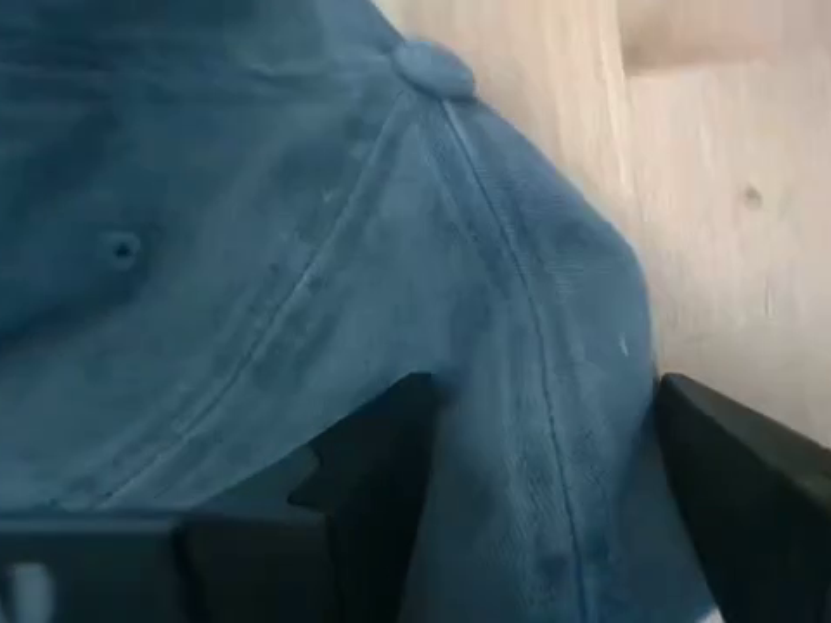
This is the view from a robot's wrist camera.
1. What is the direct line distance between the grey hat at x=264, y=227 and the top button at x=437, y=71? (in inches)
1.7
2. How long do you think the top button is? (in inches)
0.6
